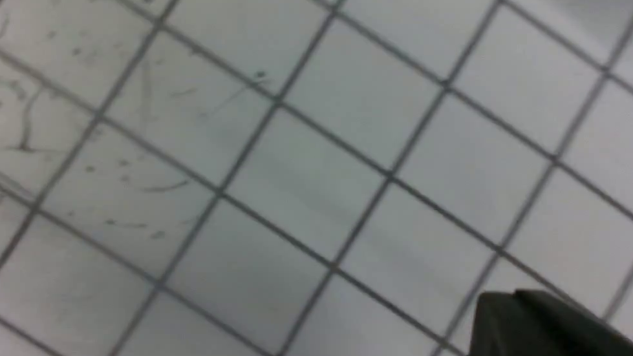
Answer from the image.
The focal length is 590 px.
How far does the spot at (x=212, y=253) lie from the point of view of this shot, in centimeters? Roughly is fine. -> Roughly 20 centimetres from the viewpoint.
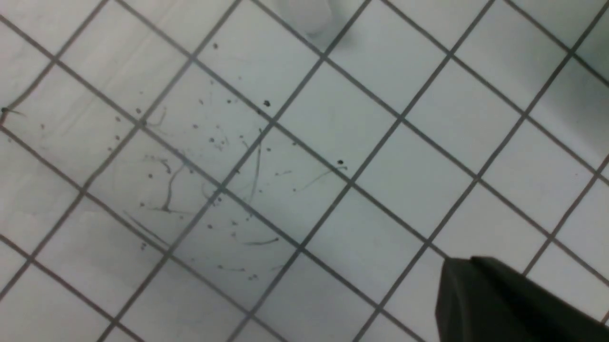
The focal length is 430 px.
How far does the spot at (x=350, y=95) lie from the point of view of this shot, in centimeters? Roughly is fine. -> Roughly 20 centimetres from the viewpoint.
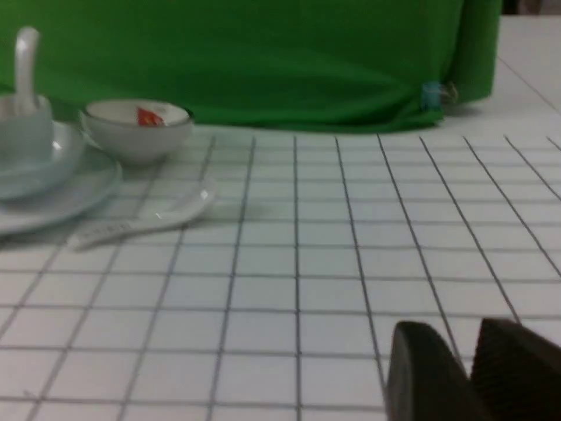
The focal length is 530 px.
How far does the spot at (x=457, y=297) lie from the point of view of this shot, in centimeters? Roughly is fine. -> Roughly 36 centimetres from the viewpoint.
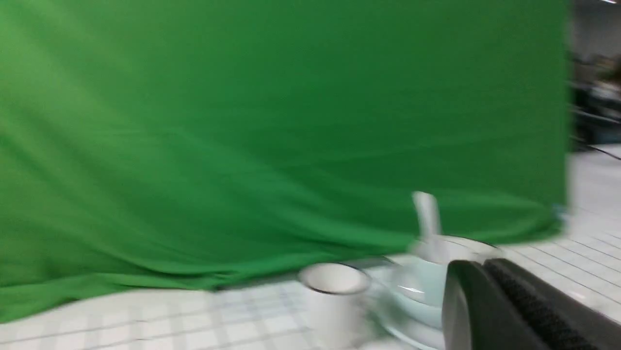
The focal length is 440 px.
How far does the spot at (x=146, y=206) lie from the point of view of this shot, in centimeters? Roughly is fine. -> Roughly 60 centimetres from the viewpoint.
